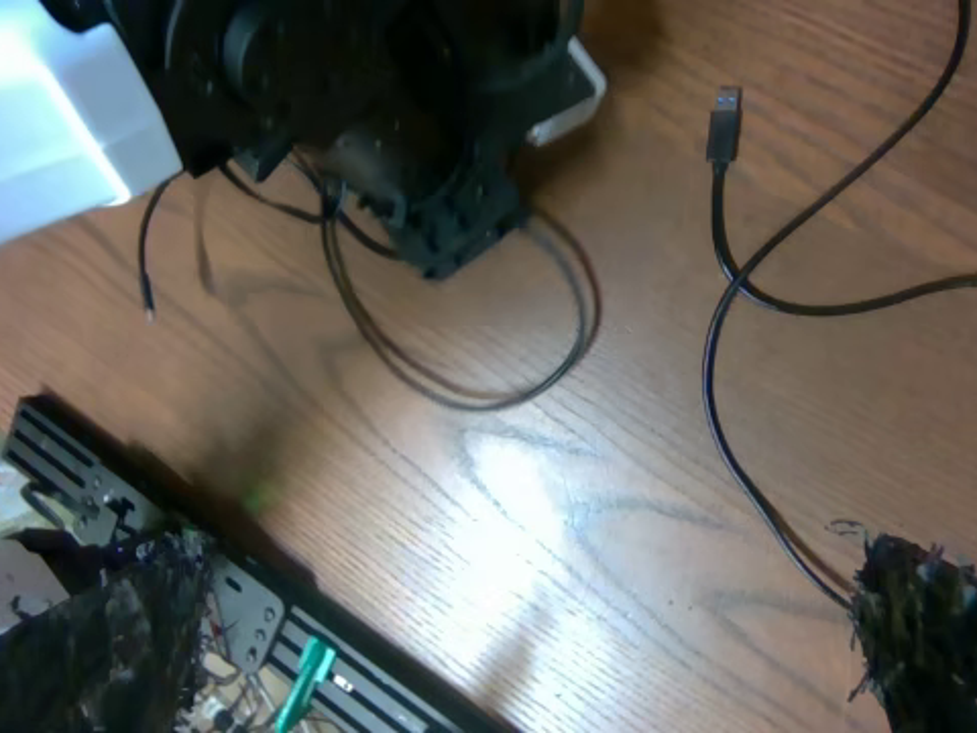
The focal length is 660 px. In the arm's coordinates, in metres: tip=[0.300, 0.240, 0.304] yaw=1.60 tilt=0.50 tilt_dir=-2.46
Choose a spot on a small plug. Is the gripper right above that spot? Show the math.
Small plug: at (725, 119)
Spot straight below the gripper: (682, 405)
Offset right in the picture ≈ 0.023 m
Offset up in the picture ≈ 0.162 m
Picture right, in the arm's axes = (cos(yaw), sin(yaw)) = (cos(1.60), sin(1.60)) = (-0.029, 1.000)
Picture up, in the arm's axes = (-sin(yaw), cos(yaw)) = (-1.000, -0.029)
Move = offset right × picture right + offset up × picture up = 0.023 × (-0.029, 1.000) + 0.162 × (-1.000, -0.029) = (-0.163, 0.018) m
Goal = tip + move = (0.300, 0.240) + (-0.163, 0.018) = (0.137, 0.258) m
Length of the move = √((-0.163)² + 0.018²) = 0.164 m
Lined up (within 0.02 m)? 0.164 ≥ 0.02, so no
